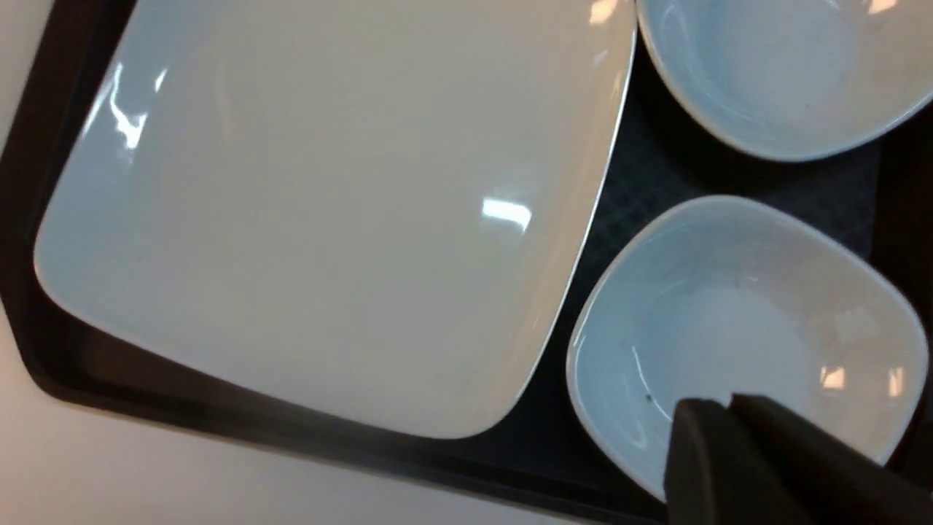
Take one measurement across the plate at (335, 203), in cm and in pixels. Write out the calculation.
Physical size ≈ 24.9 cm
Opposite edges: (96, 95), (585, 237)
Size in the image = √((585 - 96)² + (237 - 95)²) = 509 px
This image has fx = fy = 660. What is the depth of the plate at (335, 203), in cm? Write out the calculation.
Depth = focal length · physical size / size in the image = 660 · 24.9 / 509 = 32.3 cm
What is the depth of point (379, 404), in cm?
30.2
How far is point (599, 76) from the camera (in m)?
0.32
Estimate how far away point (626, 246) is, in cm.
28.8
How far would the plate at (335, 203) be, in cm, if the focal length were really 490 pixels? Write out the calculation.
Depth = focal length · physical size / size in the image = 490 · 24.9 / 509 = 24.0 cm
